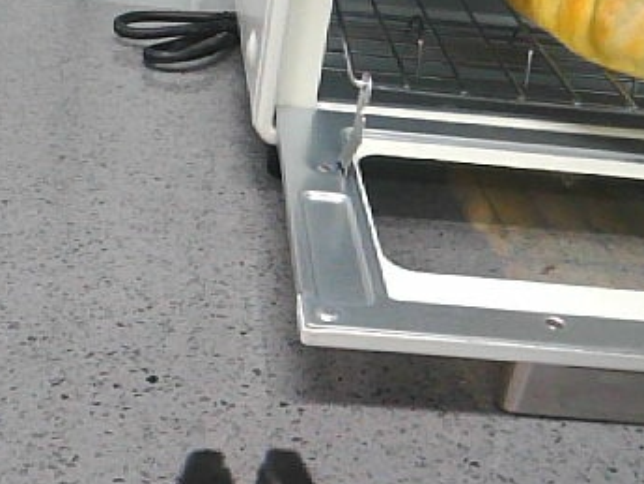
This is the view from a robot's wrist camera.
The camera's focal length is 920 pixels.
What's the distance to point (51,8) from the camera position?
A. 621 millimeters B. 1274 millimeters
A.
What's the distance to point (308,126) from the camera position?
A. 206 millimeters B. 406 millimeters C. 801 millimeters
B.
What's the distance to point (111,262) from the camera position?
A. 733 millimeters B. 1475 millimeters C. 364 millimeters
C.
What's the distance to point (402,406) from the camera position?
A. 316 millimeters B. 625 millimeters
A.
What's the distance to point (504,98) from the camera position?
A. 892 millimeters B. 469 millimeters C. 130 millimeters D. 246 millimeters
B.
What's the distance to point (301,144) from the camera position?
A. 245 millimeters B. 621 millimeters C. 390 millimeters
C.
